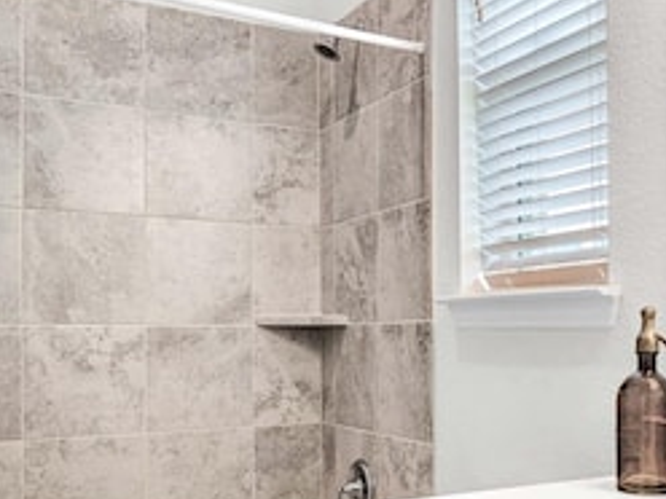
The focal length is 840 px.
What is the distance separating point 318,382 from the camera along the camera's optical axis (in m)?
2.87

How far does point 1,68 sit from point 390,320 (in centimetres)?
130

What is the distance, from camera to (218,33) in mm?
2860

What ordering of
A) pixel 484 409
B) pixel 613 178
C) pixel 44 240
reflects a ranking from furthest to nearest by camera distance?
pixel 44 240 > pixel 484 409 > pixel 613 178

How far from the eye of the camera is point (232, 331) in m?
2.79

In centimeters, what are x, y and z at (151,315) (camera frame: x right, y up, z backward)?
(-53, -21, -271)

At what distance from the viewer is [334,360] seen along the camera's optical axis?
2.81m

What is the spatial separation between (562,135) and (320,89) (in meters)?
1.31

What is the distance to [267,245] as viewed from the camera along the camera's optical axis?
2.86 meters

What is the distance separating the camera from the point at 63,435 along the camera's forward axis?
8.47 feet

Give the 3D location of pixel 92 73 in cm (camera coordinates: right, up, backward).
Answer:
(-68, 50, -272)

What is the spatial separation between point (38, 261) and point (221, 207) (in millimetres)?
550

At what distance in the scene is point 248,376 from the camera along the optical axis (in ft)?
9.15

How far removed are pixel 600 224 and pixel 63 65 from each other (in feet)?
5.65

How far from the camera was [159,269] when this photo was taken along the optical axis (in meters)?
2.73

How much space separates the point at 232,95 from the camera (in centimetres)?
286

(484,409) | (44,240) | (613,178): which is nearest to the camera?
(613,178)

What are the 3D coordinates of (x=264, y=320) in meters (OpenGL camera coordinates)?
(-0.20, -0.23, -2.75)

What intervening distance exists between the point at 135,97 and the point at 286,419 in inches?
43.4

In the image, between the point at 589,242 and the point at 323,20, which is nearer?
the point at 589,242

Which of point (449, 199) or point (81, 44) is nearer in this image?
point (449, 199)

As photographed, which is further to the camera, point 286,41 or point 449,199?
point 286,41

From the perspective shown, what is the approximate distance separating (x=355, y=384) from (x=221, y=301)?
1.67 feet
